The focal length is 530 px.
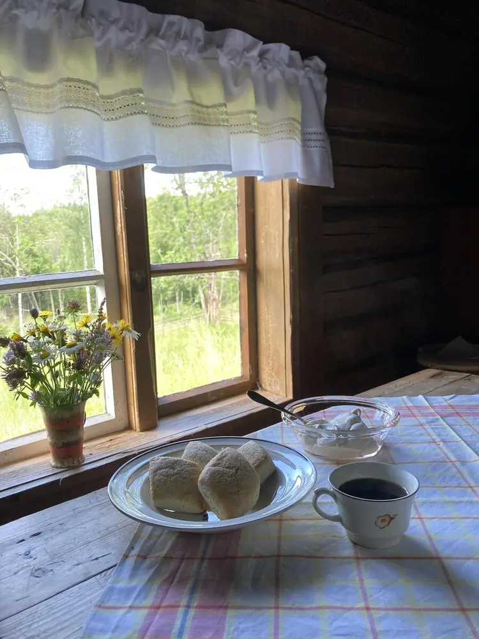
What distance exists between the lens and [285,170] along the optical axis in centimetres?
162

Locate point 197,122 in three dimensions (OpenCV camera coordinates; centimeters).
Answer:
(-11, -53, 141)

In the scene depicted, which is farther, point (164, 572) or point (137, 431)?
point (137, 431)

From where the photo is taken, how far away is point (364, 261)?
6.80 feet

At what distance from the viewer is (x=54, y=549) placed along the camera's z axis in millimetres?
710

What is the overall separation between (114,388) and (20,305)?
351 millimetres

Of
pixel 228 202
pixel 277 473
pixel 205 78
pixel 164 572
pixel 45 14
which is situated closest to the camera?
pixel 164 572

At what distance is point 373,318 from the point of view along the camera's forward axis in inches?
84.8

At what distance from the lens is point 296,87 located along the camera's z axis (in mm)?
1634

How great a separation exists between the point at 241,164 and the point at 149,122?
32 cm

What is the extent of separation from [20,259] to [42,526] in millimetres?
819

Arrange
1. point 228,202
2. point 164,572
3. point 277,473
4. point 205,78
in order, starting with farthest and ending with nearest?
1. point 228,202
2. point 205,78
3. point 277,473
4. point 164,572

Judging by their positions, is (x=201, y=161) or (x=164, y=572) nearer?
(x=164, y=572)

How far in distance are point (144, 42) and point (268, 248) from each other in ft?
2.52

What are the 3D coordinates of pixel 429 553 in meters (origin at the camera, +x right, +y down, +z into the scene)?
(0.23, 0.28, 0.64)

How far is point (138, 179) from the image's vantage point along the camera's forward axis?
146 cm

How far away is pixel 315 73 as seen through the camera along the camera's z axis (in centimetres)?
169

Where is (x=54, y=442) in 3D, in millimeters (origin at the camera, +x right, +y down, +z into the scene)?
(-465, 309, 1328)

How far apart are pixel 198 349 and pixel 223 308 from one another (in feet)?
0.57

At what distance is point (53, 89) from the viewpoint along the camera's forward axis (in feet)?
3.89

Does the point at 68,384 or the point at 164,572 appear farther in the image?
the point at 68,384

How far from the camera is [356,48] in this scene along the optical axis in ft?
6.14

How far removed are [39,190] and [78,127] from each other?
0.26 metres
